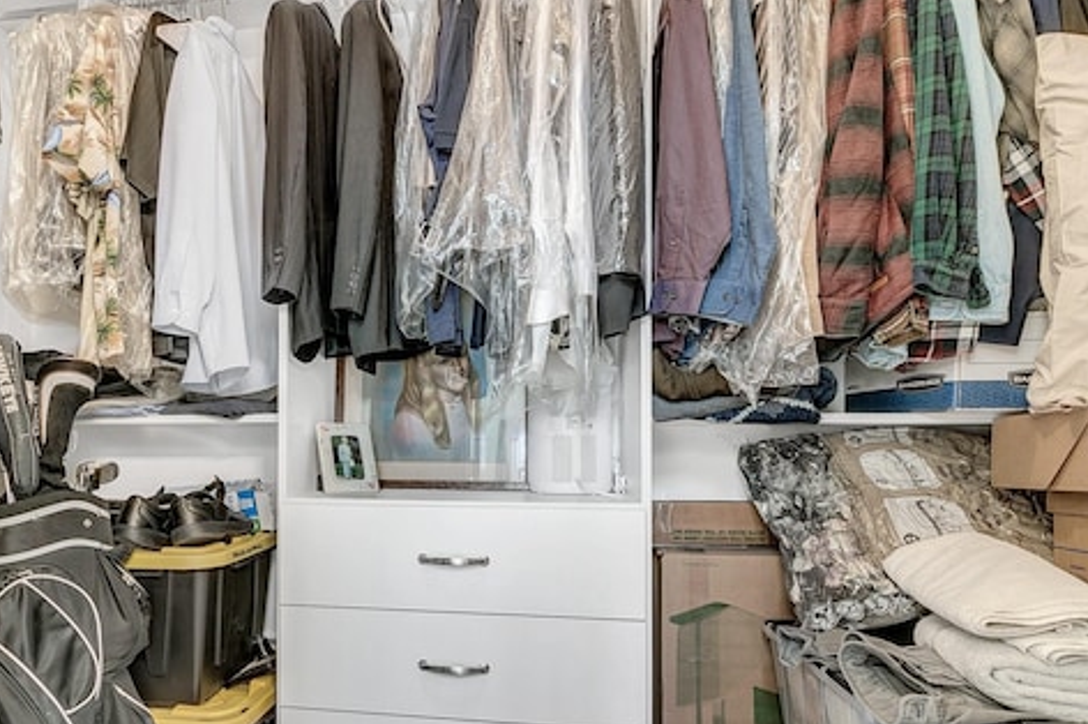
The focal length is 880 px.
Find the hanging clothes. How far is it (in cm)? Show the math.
Location: (213, 215)
Edges: (204, 21), (222, 395)
Span in pixels = sqrt((222 - 204)**2 + (395 - 21)**2) = 374 px
True span ~ 75.3 cm
Distance from the camera = focal length * true span / span in pixels = 880 * 75.3 / 374 = 177.2 cm
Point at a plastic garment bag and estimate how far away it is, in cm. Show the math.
Location: (77, 183)
Edges: (68, 17), (91, 358)
Span in pixels = sqrt((91 - 68)**2 + (358 - 17)**2) = 342 px
True span ~ 72.0 cm
Distance from the camera = focal length * true span / span in pixels = 880 * 72.0 / 342 = 185.3 cm
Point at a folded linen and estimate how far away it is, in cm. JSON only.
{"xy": [1043, 679], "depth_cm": 122.3}
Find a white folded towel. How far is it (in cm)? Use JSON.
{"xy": [1020, 600], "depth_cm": 124.5}
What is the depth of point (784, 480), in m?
1.779
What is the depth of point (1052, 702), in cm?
121.4
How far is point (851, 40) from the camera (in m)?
1.549
